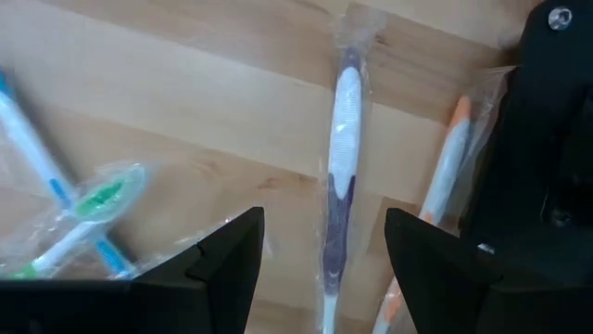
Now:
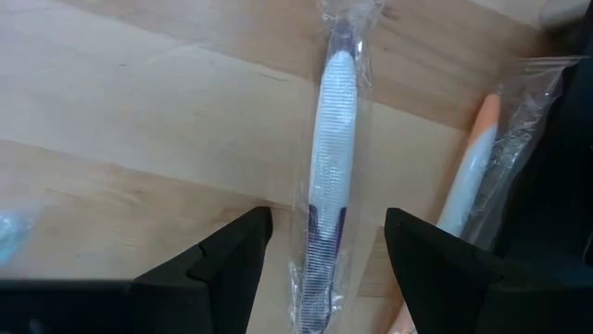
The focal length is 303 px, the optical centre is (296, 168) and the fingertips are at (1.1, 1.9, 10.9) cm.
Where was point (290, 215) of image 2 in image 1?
[315, 184]
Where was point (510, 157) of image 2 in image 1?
[474, 140]
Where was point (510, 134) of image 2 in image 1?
[476, 124]
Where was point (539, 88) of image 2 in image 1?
[491, 89]
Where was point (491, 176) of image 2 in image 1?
[464, 157]
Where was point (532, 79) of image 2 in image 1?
[487, 83]
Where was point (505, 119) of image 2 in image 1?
[475, 113]
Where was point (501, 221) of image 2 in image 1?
[472, 189]
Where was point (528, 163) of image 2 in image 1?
[487, 145]
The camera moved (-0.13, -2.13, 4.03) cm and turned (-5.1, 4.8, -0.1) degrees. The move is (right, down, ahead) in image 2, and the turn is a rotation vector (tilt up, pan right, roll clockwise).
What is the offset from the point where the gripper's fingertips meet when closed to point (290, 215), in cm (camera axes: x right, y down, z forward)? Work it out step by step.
Match in image 1: (315, 184)
Lens distortion: small
Corrected for the turn = (315, 184) rotated by (5.1, -4.8, 0.1) degrees = (290, 157)
Shift in y = 157 - 215 = -58 px
Pixels from centre = 157 - 168 = -11 px
Depth = (focal length * move down - pixels from centre * move ahead) / shift = (303 * (-2.13) - (-11) * 4.03) / (-58) = (-645.39 - (-44.33)) / (-58) = -601.06 / (-58) = 10.4 cm
Right of the camera = (x - centre x) * depth / focal length = (290 - 296) * 10.4 / 303 = -0.2 cm
Down from the camera = (y - centre y) * depth / focal length = (215 - 168) * 10.4 / 303 = 1.6 cm
Offset = (right, down, depth) - fingertips = (-0.2, 1.6, 10.4) - (1.1, 1.9, 10.9) = (-1.3, -0.3, -0.5) cm
If I closed now, would that point be between the fingertips? yes
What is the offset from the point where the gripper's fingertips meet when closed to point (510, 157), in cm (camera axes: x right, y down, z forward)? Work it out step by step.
Match in image 1: (474, 140)
Lens distortion: small
Corrected for the turn = (474, 140) rotated by (5.1, -4.8, 0.1) degrees = (443, 115)
Shift in x = 443 - 510 = -67 px
Pixels from centre = 443 - 296 = 147 px
Depth = (focal length * move right - pixels from centre * move ahead) / shift = (303 * (-0.13) - 147 * 4.03) / (-67) = (-39.39 - 592.41) / (-67) = -631.8 / (-67) = 9.4 cm
Right of the camera = (x - centre x) * depth / focal length = (510 - 296) * 9.4 / 303 = 6.6 cm
Down from the camera = (y - centre y) * depth / focal length = (157 - 168) * 9.4 / 303 = -0.3 cm
Offset = (right, down, depth) - fingertips = (6.6, -0.3, 9.4) - (1.1, 1.9, 10.9) = (5.5, -2.2, -1.5) cm
If I closed now, would that point be between the fingertips? no
